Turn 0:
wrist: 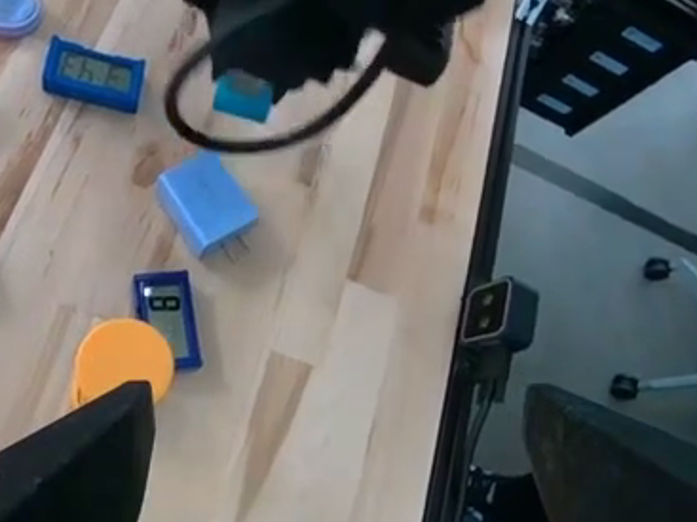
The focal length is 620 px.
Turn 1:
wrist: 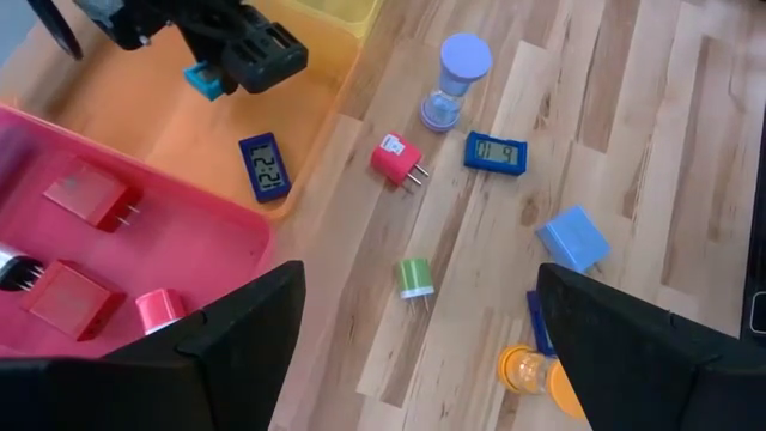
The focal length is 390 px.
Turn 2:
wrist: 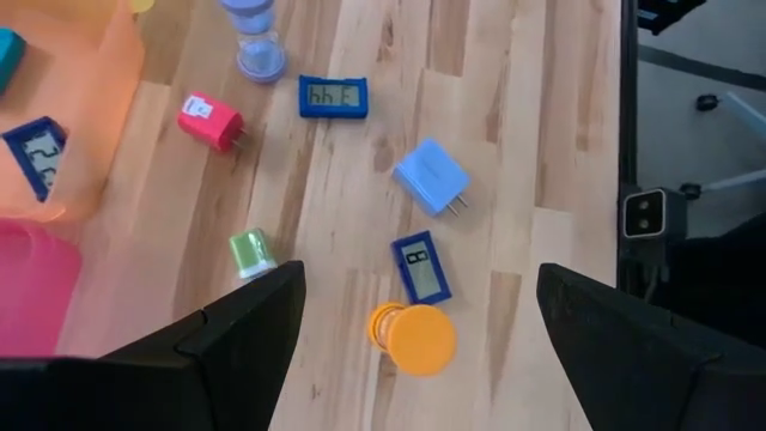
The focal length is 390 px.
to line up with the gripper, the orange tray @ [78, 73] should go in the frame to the right.
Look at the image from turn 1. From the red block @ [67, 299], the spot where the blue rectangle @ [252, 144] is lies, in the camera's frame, 12.9 cm right, 13.7 cm up and 6.1 cm forward.
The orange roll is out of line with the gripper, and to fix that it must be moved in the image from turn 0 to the right.
